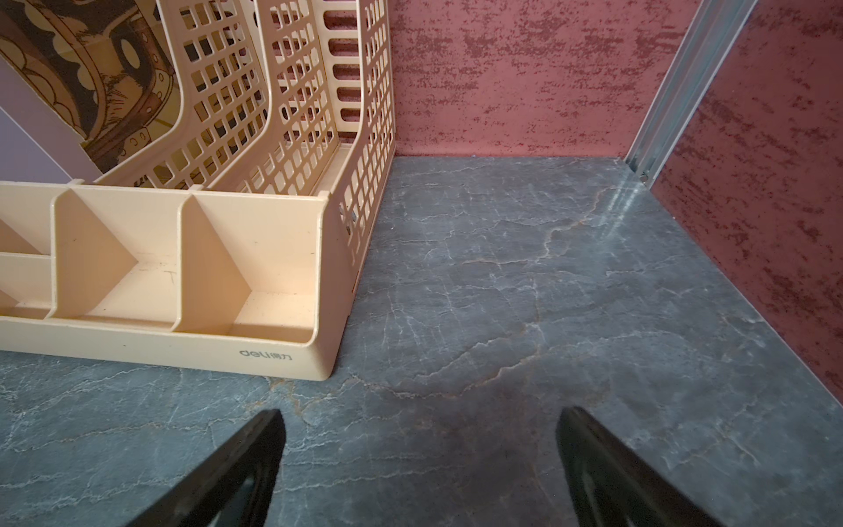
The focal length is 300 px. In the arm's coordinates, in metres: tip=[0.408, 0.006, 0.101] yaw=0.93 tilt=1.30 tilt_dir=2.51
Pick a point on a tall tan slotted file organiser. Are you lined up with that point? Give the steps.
Tall tan slotted file organiser: pixel (229, 255)
Going straight down, the gripper lands at: (422, 499)
Offset right in the image ≈ -0.130 m
Offset up in the image ≈ 0.114 m
Image right, in the arm's axes = (cos(yaw), sin(yaw)) = (cos(0.93), sin(0.93)) = (0.598, 0.802)
Image up, in the arm's axes = (-sin(yaw), cos(yaw)) = (-0.802, 0.598)
Move = offset right × image right + offset up × image up = -0.130 × (0.598, 0.802) + 0.114 × (-0.802, 0.598) = (-0.169, -0.036) m
Goal = tip + move = (0.408, 0.006) + (-0.169, -0.036) = (0.239, -0.030) m
Length of the move = √((-0.169)² + (-0.036)²) = 0.173 m
Lined up (within 0.02 m)? 0.173 ≥ 0.02, so no
